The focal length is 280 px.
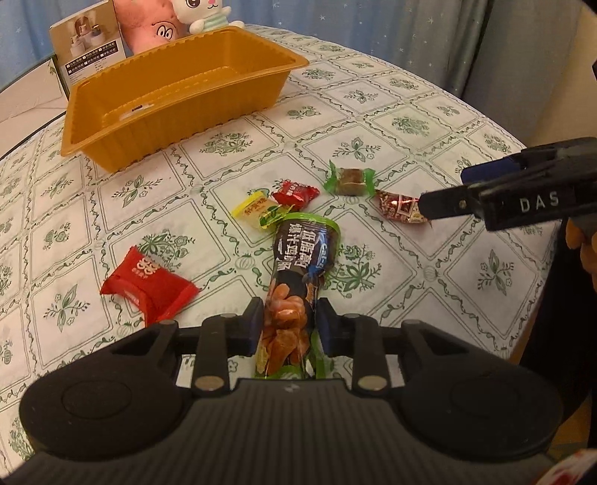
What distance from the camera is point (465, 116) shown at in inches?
12.55

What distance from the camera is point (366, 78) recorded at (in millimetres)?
368

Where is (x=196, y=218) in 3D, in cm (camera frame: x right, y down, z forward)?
(-7.5, -1.4, 21.1)

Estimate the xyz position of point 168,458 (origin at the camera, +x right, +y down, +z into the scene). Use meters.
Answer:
(-0.023, 0.041, 0.035)

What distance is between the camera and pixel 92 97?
28.2cm

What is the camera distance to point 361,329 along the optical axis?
90mm

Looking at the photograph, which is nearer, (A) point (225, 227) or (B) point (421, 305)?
(B) point (421, 305)

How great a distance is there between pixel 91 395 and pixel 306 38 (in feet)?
2.06

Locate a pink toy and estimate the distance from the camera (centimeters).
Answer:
(149,26), 37.0 centimeters

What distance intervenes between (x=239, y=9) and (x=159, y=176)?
2.224ft

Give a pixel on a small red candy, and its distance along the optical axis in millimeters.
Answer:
(294,192), 201 millimeters

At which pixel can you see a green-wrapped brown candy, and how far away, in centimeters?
(350, 177), 21.8 centimeters

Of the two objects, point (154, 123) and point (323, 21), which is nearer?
point (154, 123)

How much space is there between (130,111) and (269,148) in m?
0.19

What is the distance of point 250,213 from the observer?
201 mm

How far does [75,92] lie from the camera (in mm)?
246

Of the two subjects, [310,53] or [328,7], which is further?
[328,7]

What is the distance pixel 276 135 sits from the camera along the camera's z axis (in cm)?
27.1

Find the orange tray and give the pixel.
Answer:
(179, 93)

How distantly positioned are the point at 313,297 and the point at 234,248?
0.07 m

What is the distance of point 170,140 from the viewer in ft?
0.85

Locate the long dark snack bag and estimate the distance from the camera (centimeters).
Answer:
(298,269), 15.5 centimeters

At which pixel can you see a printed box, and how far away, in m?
(89, 49), 0.316 m
